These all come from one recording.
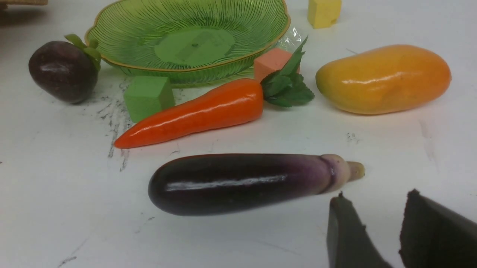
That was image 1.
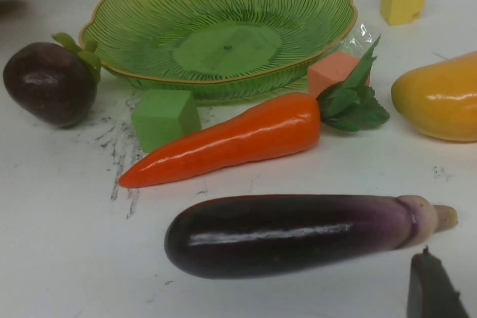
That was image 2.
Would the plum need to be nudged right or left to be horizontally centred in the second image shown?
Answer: right
